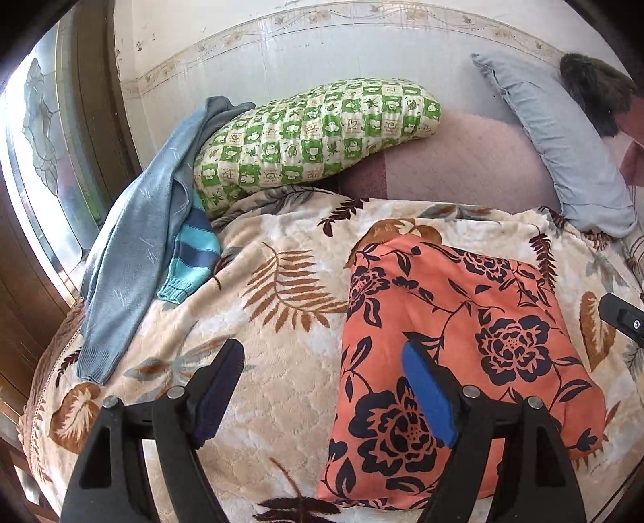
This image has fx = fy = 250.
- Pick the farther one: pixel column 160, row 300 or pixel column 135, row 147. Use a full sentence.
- In terms of distance to the camera, between pixel column 160, row 300 and pixel column 135, row 147 the larger belongs to pixel column 135, row 147.
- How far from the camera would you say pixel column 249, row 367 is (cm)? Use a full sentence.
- Looking through the camera, pixel column 249, row 367 is about 23 cm away.
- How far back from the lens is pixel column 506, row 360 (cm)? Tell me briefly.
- Pixel column 506, row 360 is at a depth of 15 cm.
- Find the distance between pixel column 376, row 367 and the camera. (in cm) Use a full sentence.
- The distance from the camera to pixel column 376, row 367 is 16 cm.
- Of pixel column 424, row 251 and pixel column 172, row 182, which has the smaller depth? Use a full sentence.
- Between pixel column 424, row 251 and pixel column 172, row 182, the one that comes first in depth is pixel column 424, row 251.
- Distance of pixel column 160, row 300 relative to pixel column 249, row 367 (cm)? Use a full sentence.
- The distance separating pixel column 249, row 367 and pixel column 160, row 300 is roughly 21 cm.
